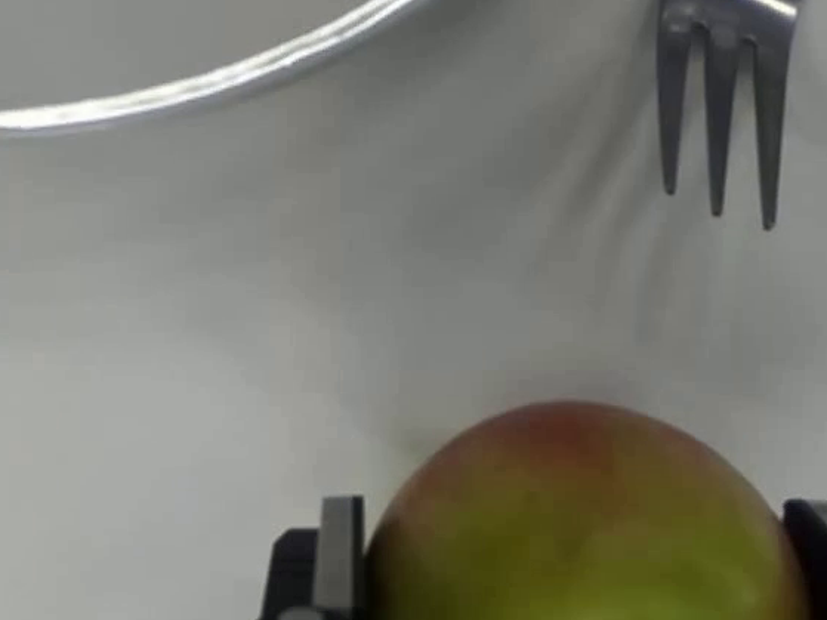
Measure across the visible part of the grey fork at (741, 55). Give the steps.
Physical size ≈ 2.4 cm
Opposite edges: (656, 43), (789, 63)
Apparent size = √((789 - 656)² + (63 - 43)²) = 134 px
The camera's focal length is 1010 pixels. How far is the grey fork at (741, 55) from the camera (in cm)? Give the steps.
Distance from the camera = focal length · physical size / apparent size = 1010 · 2.4 / 134 = 18.1 cm
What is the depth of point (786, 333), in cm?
19.0
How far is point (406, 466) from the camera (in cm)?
19.1
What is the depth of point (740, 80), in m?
0.177
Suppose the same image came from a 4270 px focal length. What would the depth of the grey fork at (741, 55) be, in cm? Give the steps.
Distance from the camera = focal length · physical size / apparent size = 4270 · 2.4 / 134 = 76.5 cm
